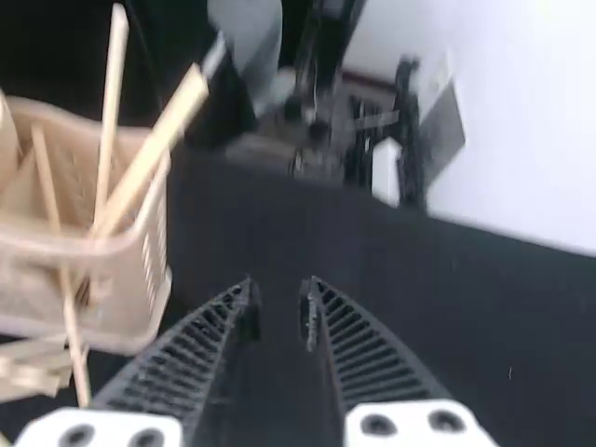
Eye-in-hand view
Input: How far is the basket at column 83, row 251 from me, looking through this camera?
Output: ~8.3 inches.
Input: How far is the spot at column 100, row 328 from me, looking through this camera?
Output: ~12.2 inches.
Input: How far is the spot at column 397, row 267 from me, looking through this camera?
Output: ~15.8 inches.
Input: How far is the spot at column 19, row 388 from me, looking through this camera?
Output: ~11.3 inches.
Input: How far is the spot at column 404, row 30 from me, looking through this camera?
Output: ~41.1 inches.
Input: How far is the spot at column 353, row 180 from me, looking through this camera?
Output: ~35.0 inches.
